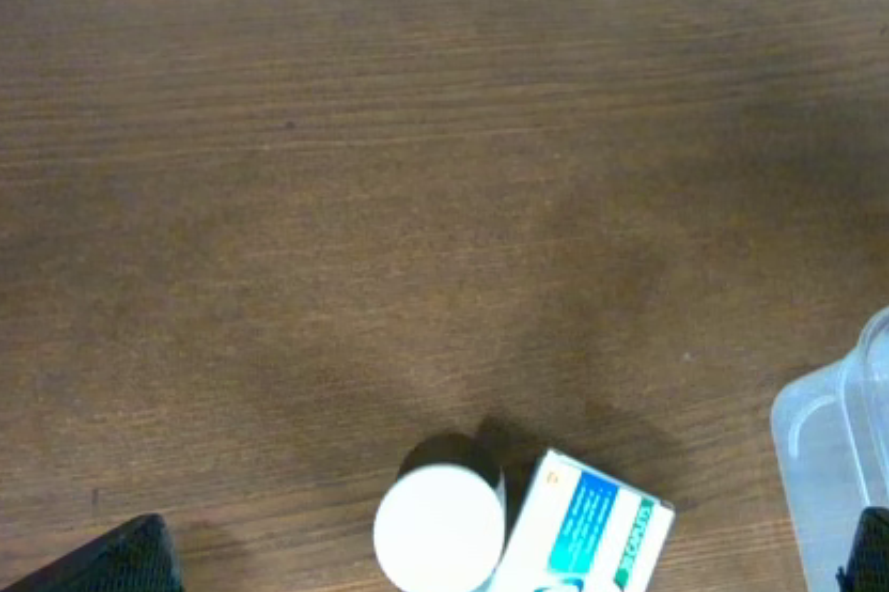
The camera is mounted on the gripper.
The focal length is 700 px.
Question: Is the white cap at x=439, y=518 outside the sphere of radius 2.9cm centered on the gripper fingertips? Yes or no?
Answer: yes

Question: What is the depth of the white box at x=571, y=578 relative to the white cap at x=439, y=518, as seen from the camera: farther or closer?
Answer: farther

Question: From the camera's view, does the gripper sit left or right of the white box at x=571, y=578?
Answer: left

